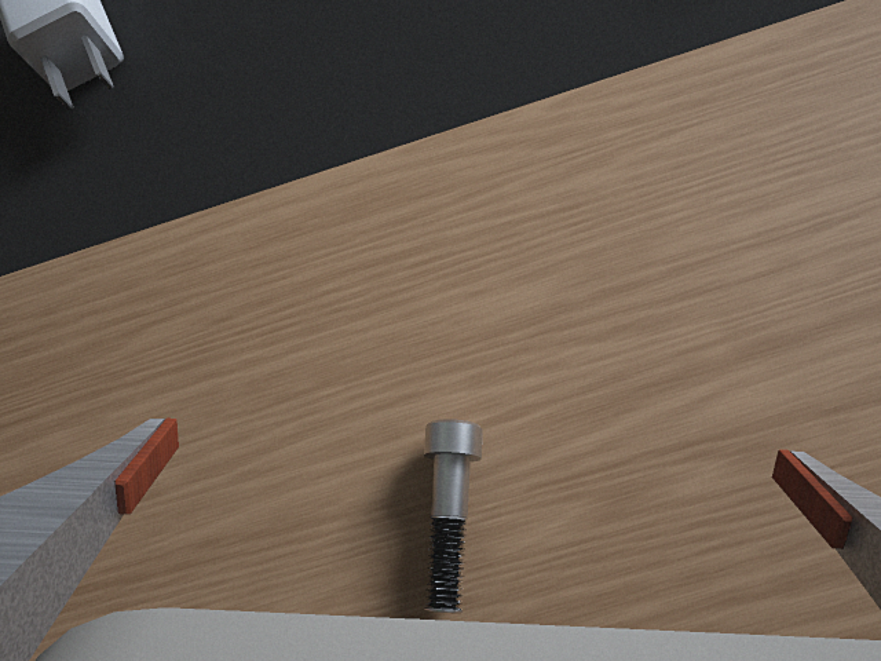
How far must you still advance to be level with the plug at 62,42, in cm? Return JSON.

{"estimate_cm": 10.7}

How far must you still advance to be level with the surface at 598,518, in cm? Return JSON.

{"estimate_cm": 2.0}

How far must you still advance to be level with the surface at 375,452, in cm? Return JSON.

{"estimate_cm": 3.5}

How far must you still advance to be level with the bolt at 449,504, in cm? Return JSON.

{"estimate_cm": 1.7}

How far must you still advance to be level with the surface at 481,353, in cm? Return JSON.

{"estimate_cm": 4.7}

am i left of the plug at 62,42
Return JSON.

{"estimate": false}

